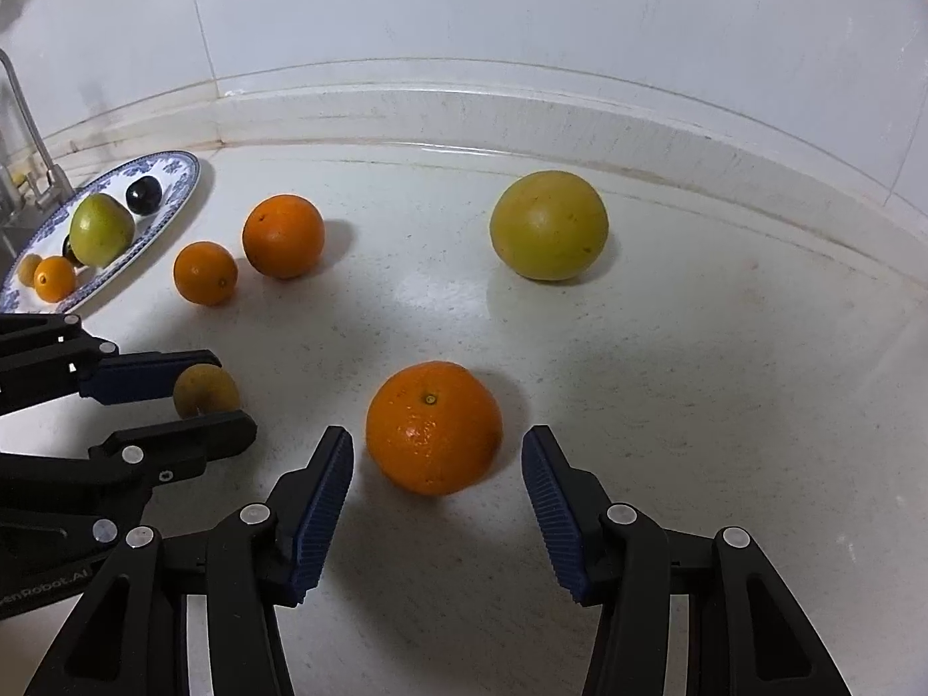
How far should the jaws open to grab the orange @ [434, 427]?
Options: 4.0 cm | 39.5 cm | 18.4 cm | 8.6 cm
4.0 cm
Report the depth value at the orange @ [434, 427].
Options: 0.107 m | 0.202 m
0.107 m
